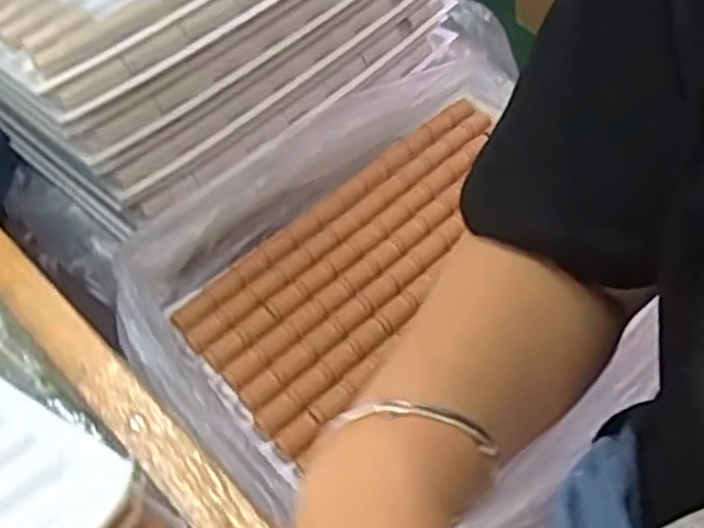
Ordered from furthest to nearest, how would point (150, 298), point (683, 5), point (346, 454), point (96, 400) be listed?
point (150, 298), point (96, 400), point (346, 454), point (683, 5)

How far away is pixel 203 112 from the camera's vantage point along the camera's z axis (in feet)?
2.428

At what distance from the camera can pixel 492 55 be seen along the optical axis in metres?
0.978

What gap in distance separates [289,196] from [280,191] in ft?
0.066

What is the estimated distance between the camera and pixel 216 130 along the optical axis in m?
0.759

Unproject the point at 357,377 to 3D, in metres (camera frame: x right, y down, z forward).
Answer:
(0.007, 0.098, 0.701)

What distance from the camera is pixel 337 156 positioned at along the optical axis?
2.807 feet

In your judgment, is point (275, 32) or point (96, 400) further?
point (275, 32)

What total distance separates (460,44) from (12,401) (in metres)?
0.695

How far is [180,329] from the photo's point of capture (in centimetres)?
77.9

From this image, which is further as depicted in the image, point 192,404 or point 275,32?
point 275,32

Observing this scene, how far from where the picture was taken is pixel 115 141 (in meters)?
0.694

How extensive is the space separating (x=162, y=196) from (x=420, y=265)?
0.253 meters

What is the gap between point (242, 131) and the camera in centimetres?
78.1

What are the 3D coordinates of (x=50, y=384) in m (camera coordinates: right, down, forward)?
(-0.179, 0.070, 0.508)

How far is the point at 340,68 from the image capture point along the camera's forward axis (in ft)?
2.746

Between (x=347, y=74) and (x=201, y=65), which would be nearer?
(x=201, y=65)

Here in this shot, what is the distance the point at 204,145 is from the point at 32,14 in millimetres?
180

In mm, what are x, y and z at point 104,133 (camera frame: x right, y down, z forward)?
(-207, -112, 684)

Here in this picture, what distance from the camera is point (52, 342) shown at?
1.668ft

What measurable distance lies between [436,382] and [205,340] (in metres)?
0.487

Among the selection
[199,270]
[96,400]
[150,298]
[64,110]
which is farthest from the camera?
[199,270]

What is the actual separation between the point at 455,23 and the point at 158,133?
0.421 metres
